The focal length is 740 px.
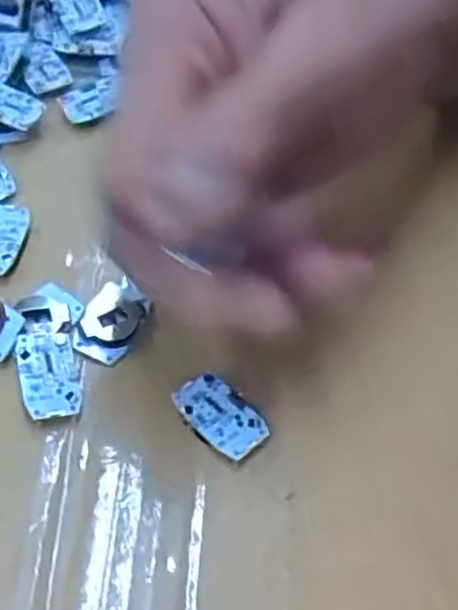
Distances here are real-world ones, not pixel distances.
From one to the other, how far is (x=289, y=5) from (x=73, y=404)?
12.2 cm

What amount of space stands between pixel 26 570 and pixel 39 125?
175 mm

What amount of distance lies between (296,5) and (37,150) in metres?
0.134

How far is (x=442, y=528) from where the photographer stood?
0.216 meters

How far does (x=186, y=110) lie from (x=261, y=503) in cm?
11.1

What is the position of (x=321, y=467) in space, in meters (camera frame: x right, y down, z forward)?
(0.028, 0.051, 0.226)

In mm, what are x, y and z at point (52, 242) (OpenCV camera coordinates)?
(-64, -21, 269)

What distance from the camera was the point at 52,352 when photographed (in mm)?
233

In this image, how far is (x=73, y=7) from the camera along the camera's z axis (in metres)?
0.328

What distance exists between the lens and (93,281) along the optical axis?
258 mm

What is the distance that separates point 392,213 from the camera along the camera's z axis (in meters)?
0.305

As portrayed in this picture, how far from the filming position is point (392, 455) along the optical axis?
9.14 inches

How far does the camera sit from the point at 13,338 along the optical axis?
0.233 m

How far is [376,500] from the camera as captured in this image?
0.220 m

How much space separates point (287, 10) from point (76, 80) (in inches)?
5.64

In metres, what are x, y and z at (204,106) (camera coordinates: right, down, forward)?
(-0.007, -0.045, 0.186)

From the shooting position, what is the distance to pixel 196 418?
0.746ft
